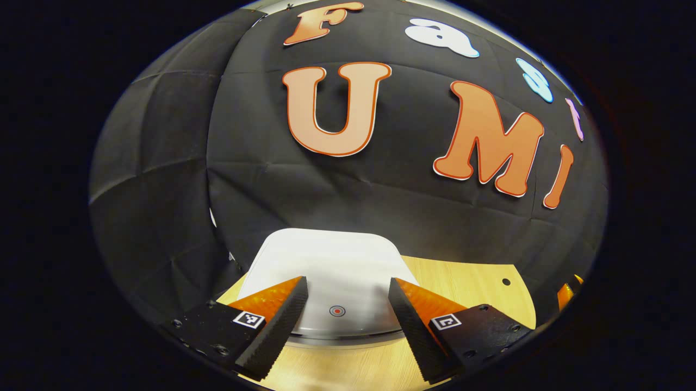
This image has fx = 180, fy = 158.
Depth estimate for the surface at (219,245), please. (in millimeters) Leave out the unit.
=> 640
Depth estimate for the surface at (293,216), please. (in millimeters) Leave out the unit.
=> 665
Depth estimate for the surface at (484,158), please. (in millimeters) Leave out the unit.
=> 372
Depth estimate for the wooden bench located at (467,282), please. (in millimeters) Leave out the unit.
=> 508
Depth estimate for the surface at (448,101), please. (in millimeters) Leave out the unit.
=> 330
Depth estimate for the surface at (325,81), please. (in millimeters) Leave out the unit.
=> 378
